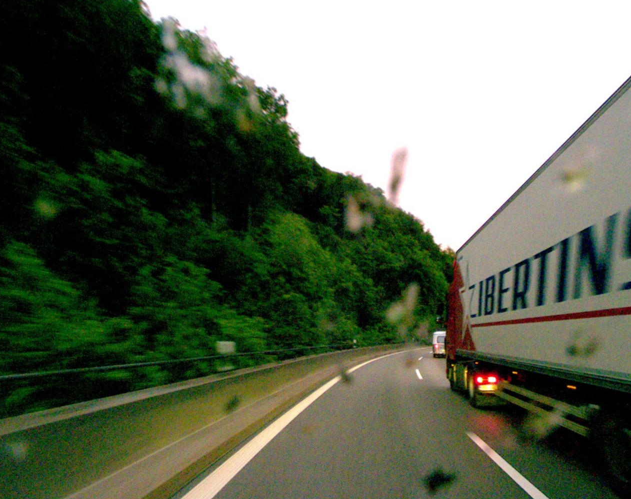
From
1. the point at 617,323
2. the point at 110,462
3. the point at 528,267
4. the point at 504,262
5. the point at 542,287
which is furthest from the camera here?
the point at 504,262

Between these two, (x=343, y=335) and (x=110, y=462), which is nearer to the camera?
(x=110, y=462)

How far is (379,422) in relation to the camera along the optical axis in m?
8.45

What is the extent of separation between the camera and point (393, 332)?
244 ft

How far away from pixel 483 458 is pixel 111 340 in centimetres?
2264

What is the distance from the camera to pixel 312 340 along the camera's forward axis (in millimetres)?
52070

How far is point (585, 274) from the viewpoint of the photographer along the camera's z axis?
510 centimetres

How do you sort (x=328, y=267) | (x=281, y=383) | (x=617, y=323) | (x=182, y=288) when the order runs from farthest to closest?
(x=328, y=267) → (x=182, y=288) → (x=281, y=383) → (x=617, y=323)

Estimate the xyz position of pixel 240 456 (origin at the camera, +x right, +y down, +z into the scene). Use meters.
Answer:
(-0.97, 2.65, 6.00)

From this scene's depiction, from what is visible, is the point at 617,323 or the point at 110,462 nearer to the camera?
the point at 617,323

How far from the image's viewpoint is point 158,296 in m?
41.5

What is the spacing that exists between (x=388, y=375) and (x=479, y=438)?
13.3 metres

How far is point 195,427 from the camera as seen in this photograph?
7210 millimetres

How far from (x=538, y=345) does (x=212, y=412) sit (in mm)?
5289

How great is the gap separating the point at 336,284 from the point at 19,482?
6437 centimetres

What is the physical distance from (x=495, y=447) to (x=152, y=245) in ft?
153

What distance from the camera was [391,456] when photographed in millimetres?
5950

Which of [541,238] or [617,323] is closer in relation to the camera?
[617,323]

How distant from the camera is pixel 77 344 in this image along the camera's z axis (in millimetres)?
23888

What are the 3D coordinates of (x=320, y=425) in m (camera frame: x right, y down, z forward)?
(0.10, 3.10, 8.29)

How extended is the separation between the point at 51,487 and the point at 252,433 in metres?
3.95

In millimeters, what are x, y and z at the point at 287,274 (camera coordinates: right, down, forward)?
(-3295, 3286, 60334)

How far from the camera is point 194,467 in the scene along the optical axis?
522cm
